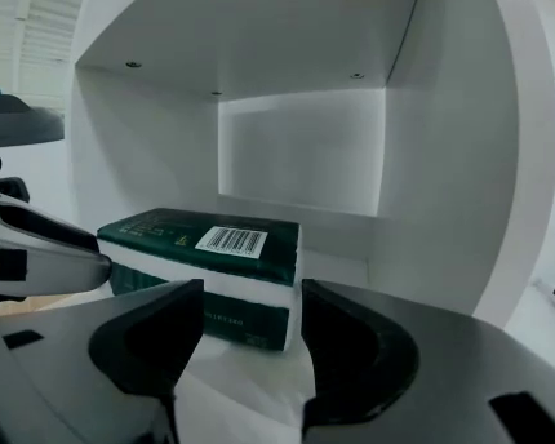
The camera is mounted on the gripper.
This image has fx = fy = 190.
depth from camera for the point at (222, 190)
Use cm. 33.3
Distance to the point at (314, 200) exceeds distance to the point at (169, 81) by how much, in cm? 12.2
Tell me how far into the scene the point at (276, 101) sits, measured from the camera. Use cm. 25.6
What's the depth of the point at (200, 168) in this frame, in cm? 27.6
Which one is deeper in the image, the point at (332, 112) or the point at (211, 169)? point at (211, 169)
